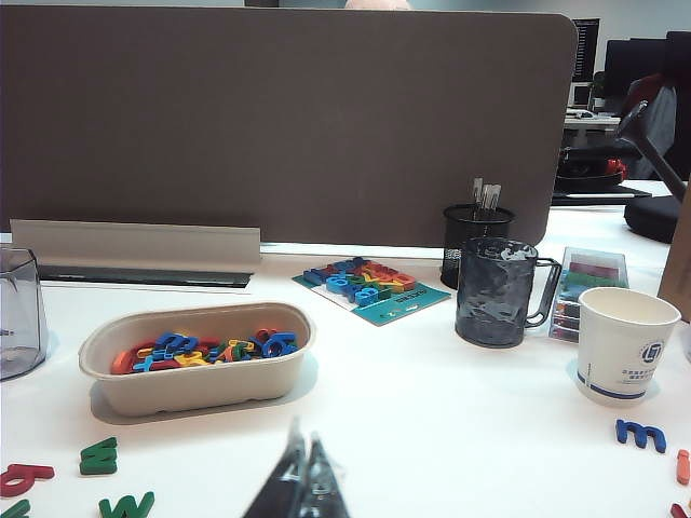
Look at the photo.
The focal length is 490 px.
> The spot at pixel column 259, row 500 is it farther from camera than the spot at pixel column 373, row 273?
no
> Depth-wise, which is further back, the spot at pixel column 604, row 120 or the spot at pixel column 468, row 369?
spot at pixel column 604, row 120
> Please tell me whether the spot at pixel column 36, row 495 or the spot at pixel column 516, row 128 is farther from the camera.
spot at pixel column 516, row 128
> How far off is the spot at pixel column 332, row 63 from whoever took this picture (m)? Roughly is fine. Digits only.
0.65
